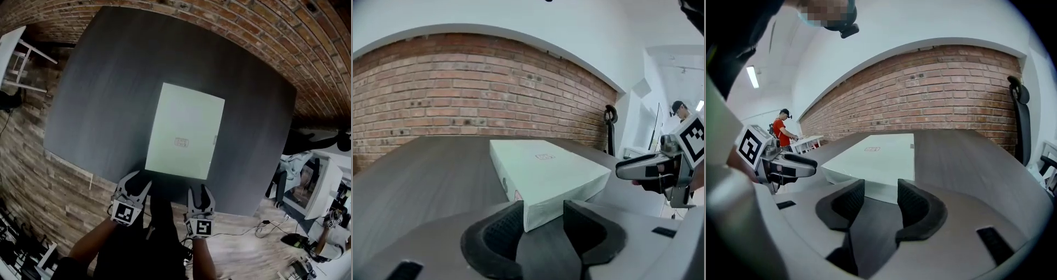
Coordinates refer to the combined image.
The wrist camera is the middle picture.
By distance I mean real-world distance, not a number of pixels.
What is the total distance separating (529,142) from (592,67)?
875 mm

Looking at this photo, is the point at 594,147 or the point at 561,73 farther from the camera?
the point at 594,147

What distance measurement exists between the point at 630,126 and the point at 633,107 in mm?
250

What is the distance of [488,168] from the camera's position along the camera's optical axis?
30.9cm

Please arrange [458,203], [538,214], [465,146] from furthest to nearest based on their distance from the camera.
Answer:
[465,146]
[458,203]
[538,214]

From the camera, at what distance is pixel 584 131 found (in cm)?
98.0

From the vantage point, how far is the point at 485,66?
601 mm

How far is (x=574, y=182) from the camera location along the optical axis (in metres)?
0.137

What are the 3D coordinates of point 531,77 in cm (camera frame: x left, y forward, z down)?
(-0.7, 70.6, -44.6)

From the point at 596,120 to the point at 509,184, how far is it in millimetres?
1188

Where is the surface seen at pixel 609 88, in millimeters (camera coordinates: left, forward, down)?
(-918, 959, -637)

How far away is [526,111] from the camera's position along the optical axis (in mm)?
757

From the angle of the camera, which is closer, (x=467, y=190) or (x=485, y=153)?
(x=467, y=190)

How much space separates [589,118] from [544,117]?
51.8cm

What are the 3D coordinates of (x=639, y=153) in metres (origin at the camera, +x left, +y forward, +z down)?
(-1.359, 0.871, 0.142)

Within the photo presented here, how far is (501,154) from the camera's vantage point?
0.221 metres

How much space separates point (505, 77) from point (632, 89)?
54.83 inches

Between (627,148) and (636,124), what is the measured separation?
43.8cm

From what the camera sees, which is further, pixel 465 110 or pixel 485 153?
pixel 465 110

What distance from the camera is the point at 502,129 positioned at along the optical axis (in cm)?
73.3

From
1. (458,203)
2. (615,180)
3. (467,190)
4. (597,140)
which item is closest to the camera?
(458,203)

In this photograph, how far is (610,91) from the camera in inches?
38.42

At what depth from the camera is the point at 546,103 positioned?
2.582 feet
